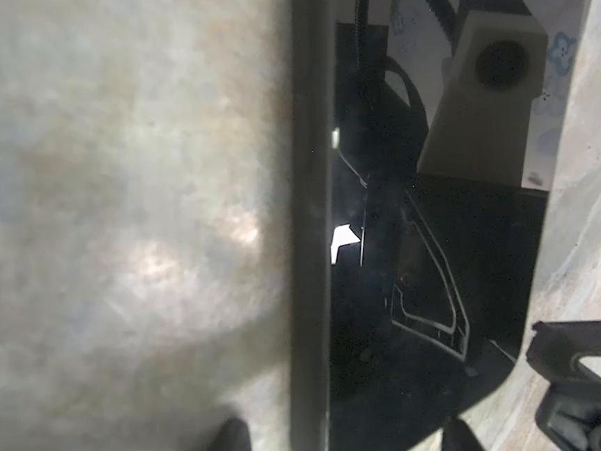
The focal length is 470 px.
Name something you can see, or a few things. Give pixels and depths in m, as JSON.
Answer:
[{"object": "black phone case", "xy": [308, 109], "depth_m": 0.079}]

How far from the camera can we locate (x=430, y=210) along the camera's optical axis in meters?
0.107

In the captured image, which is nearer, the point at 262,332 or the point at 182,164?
the point at 182,164

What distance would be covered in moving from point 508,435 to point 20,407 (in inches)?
8.51

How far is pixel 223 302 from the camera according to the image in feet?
0.285

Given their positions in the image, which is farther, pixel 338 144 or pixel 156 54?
pixel 338 144

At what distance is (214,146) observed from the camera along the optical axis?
7.3cm

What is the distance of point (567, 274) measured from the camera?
20.0 centimetres

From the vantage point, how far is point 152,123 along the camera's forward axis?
66 millimetres

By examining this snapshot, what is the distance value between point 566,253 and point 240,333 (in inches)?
6.19

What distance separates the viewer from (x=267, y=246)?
88mm

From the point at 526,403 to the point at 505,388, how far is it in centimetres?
3.6

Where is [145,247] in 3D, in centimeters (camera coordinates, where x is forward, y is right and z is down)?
(7.4, -2.3, 0.3)

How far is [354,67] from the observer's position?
7.9 cm

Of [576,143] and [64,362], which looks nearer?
[64,362]

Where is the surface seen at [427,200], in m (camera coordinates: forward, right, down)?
(0.105, 0.029, -0.006)

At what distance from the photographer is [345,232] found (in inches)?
3.63
